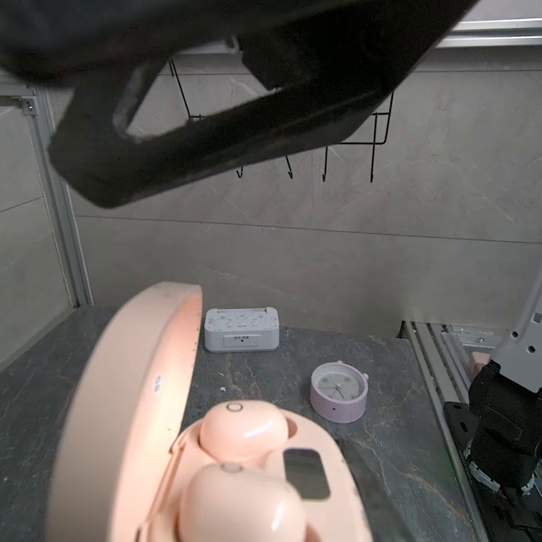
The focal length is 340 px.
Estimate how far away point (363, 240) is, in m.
0.679
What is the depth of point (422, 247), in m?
0.667
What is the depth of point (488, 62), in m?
0.540
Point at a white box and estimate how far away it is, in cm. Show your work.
Location: (240, 329)
Edge pixels: (241, 308), (242, 351)
Size in pixels = sqrt((242 - 241)^2 + (351 - 308)^2) = 43 px
True size ≈ 7.7 cm
Depth = focal length * true size / size in pixels = 340 * 7.7 / 43 = 60.9 cm
